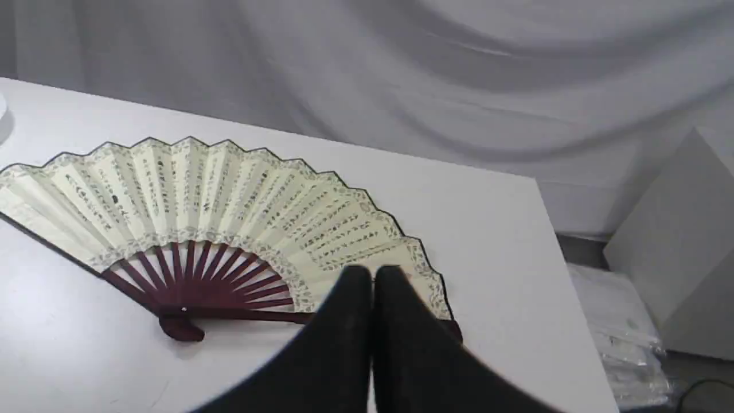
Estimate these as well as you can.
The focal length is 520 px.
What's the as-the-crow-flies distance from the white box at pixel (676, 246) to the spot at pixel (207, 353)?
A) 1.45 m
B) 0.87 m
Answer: A)
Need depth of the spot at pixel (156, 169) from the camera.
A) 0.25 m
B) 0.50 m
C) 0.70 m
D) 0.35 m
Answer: C)
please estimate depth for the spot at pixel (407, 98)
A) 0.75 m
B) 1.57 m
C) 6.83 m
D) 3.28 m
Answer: B)
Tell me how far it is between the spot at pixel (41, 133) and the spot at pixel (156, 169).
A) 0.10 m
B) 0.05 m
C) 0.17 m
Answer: C)
